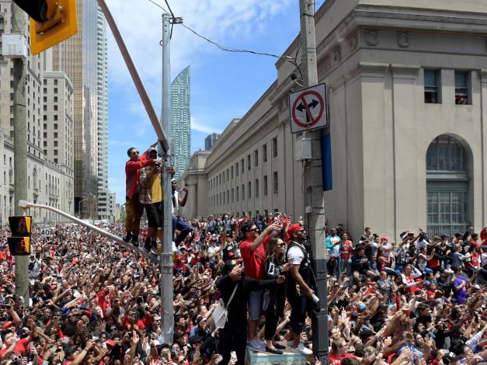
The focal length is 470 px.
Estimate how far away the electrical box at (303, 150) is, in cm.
716.4
